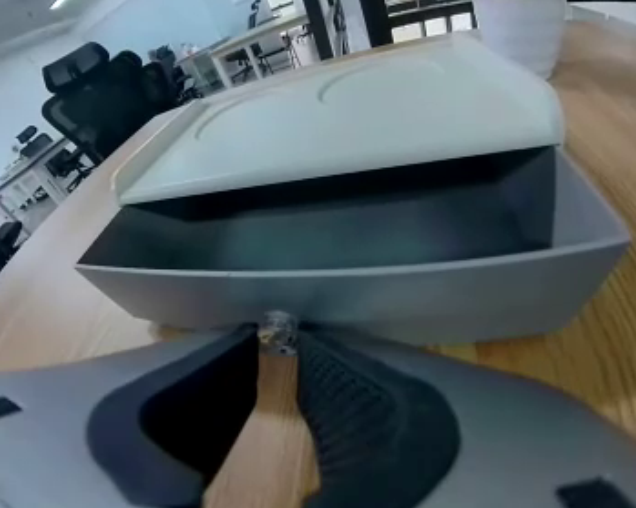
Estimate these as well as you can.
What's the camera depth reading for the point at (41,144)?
225.7 centimetres.

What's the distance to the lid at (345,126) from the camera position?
12.9 centimetres.

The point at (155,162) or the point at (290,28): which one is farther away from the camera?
The point at (290,28).

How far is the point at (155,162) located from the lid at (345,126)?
13.9 centimetres.

